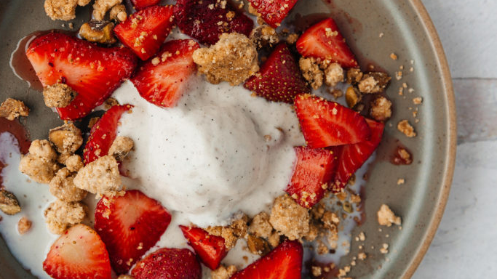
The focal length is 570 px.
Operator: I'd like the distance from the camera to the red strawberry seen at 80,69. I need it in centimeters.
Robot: I'd say 21.6 cm.
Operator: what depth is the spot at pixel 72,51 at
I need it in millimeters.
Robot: About 216 mm.
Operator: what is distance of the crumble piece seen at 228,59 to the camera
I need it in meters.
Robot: The camera is 0.205 m from the crumble piece seen at 228,59.
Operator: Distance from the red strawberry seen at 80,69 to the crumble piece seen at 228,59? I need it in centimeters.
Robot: About 5.7 cm.
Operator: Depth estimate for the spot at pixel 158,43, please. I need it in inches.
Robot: The camera is 8.6 in from the spot at pixel 158,43.
